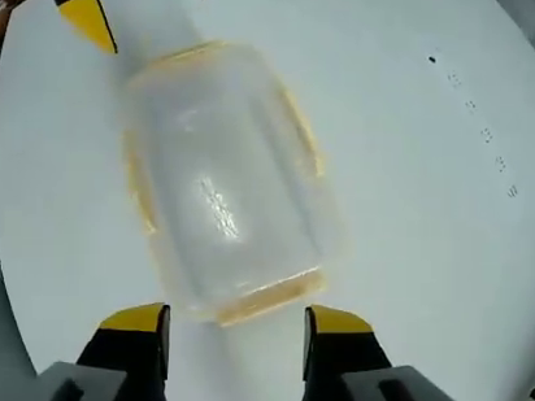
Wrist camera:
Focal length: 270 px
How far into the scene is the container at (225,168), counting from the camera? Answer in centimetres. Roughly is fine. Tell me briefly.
The container at (225,168) has a depth from the camera of 24 cm.

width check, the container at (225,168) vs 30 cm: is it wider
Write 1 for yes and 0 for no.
0

